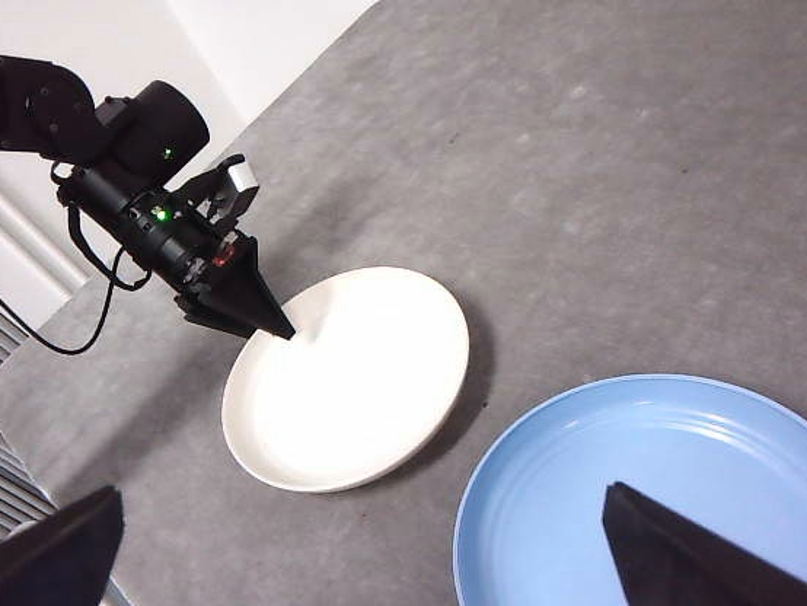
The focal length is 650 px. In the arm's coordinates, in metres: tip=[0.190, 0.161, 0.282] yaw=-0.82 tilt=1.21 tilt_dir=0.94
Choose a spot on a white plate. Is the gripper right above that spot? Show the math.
White plate: at (329, 407)
Where the gripper would land: below the image
Gap right in the image ≈ -0.140 m
Gap up in the image ≈ 0.249 m
Image right, in the arm's axes = (cos(yaw), sin(yaw)) = (cos(-0.82), sin(-0.82)) = (0.682, -0.731)
Image up, in the arm's axes = (-sin(yaw), cos(yaw)) = (0.731, 0.682)
Move = gap right × image right + gap up × image up = -0.140 × (0.682, -0.731) + 0.249 × (0.731, 0.682) = (0.087, 0.272) m
New position = tip + move = (0.190, 0.161) + (0.087, 0.272) = (0.277, 0.433) m
Length of the move = √(0.087² + 0.272²) = 0.286 m
Lined up (within 0.02 m)? 0.286 ≥ 0.02, so no
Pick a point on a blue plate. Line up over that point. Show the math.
Blue plate: at (708, 447)
Where the gripper would land: below the image
Gap right in the image ≈ 0.088 m
Gap up in the image ≈ 0.149 m
Image right, in the arm's axes = (cos(yaw), sin(yaw)) = (cos(-0.82), sin(-0.82)) = (0.682, -0.731)
Image up, in the arm's axes = (-sin(yaw), cos(yaw)) = (0.731, 0.682)
Move = gap right × image right + gap up × image up = 0.088 × (0.682, -0.731) + 0.149 × (0.731, 0.682) = (0.169, 0.037) m
New position = tip + move = (0.190, 0.161) + (0.169, 0.037) = (0.359, 0.198) m
Length of the move = √(0.169² + 0.037²) = 0.173 m
Lined up already (within 0.02 m)? 0.173 ≥ 0.02, so no
